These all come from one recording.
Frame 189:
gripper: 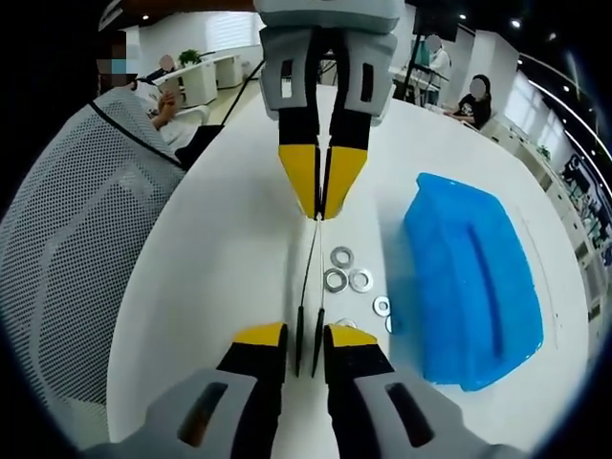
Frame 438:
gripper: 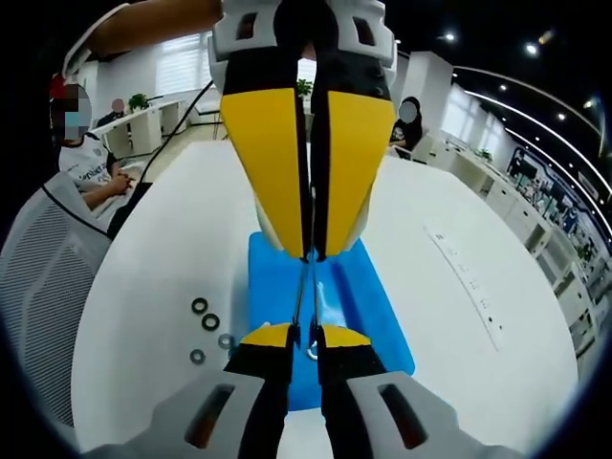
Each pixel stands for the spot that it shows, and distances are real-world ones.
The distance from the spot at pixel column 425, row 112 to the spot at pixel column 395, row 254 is 445.6 cm.
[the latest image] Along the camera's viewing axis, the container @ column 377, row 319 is 16.7 cm out.
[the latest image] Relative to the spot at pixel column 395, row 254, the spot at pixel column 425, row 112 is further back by 282.7 cm.
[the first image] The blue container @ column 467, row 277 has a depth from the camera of 14.7 cm.
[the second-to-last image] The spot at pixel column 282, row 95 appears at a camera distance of 9.3 cm.
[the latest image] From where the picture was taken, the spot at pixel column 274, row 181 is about 4.8 cm away.
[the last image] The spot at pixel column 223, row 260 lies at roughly 23.5 cm from the camera.
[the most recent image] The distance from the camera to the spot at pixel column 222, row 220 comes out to 29.0 cm.
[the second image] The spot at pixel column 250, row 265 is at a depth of 17.9 cm.
